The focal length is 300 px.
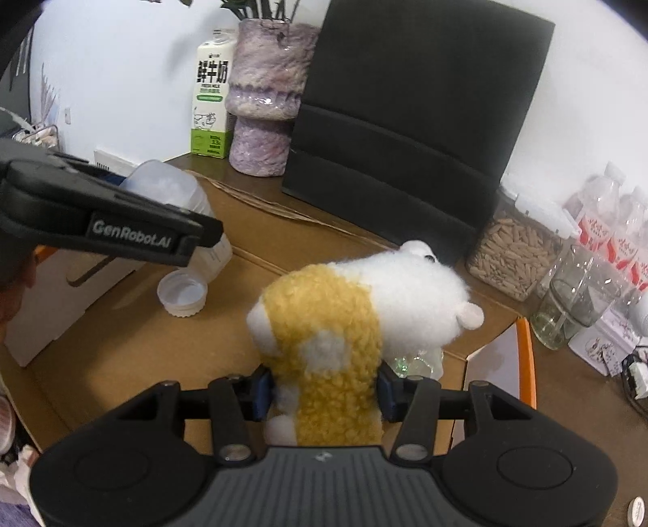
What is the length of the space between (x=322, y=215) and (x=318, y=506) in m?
0.364

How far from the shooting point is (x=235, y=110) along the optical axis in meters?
0.344

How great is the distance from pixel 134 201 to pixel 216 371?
133 mm

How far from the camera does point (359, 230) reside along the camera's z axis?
1.212ft

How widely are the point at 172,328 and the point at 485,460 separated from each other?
0.725ft

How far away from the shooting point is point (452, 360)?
0.777 feet

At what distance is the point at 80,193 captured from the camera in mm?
72

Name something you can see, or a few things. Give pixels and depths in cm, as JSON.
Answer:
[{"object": "swab box", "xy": [170, 187], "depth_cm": 15.2}, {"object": "white bottle cap", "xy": [182, 294], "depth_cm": 21.4}]

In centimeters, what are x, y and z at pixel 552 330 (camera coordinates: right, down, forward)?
(27.2, 4.5, 28.5)

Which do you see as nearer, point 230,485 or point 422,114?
point 230,485

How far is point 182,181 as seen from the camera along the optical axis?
0.513ft

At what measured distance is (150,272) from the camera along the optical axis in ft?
0.800

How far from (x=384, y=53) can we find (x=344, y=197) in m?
0.188

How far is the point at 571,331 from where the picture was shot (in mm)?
274

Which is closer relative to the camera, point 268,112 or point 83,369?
point 83,369

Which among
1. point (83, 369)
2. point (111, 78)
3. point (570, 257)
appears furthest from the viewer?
point (111, 78)

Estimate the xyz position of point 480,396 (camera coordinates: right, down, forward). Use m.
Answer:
(0.047, 0.031, 0.079)

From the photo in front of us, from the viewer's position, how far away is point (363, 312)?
0.116 metres
